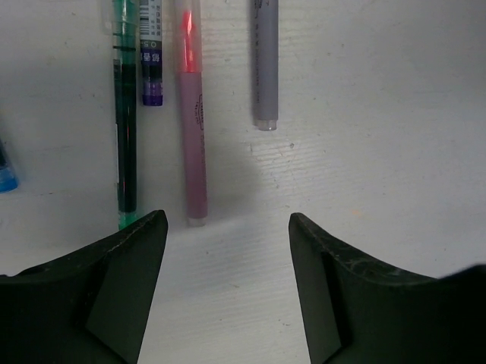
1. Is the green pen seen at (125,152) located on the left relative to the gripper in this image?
Yes
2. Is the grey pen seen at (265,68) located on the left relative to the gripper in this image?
No
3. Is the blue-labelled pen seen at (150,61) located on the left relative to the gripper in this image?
Yes
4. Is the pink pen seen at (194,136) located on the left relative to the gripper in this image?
Yes
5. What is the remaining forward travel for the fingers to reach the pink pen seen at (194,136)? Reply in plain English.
The approach depth from the fingertips to the pink pen seen at (194,136) is about 3.0 cm.
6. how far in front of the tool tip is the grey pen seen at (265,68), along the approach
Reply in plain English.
The axial distance from the jaws to the grey pen seen at (265,68) is 5.4 cm.
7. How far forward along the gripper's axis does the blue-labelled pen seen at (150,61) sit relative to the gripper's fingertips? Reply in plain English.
In the pointing direction, the distance still to close between the jaws and the blue-labelled pen seen at (150,61) is 4.5 cm.
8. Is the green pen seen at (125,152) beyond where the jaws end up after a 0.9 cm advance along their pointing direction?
Yes
